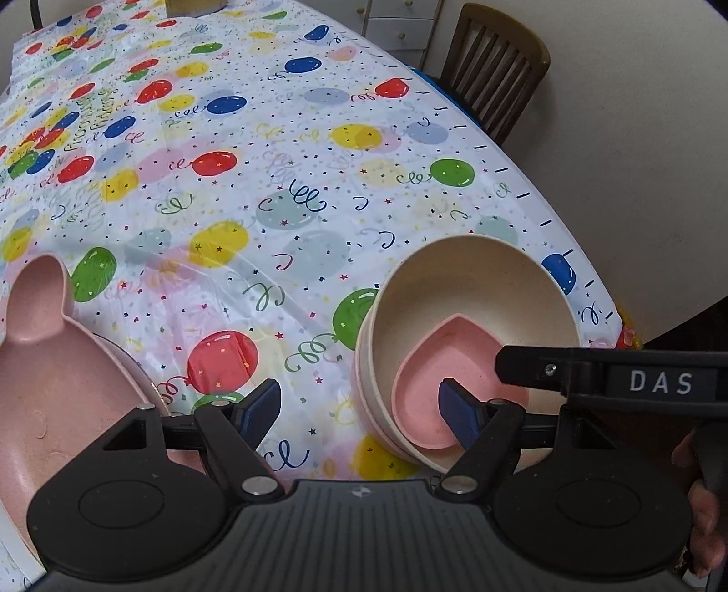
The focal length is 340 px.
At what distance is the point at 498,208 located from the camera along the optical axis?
0.299 m

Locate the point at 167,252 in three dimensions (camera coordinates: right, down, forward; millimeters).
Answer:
(-149, -39, 231)

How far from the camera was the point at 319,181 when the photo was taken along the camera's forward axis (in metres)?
0.282

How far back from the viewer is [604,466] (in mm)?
55

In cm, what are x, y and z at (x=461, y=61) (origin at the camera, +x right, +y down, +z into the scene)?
(34.6, -82.6, 90.9)

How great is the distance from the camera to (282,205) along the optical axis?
26.6 cm

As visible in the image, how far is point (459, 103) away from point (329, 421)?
3.463 feet

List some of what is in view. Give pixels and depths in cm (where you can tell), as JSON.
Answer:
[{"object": "wooden chair", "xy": [495, 63], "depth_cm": 79.0}, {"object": "balloon-print cloth", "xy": [272, 181], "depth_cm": 27.5}, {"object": "pink bear-shaped plate", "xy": [49, 378]}, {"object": "pink heart-shaped dish", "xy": [436, 378]}]

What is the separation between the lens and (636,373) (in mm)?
71

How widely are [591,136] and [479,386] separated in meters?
0.931

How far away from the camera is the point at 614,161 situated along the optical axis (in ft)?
2.205

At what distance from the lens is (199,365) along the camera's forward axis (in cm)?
20.3

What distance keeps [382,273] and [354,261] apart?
0.075 ft

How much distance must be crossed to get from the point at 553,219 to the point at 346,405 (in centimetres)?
28.4

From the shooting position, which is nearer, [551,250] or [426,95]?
[551,250]

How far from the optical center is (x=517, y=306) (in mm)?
164

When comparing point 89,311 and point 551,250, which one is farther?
point 551,250

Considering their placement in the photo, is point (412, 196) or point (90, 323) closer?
point (90, 323)
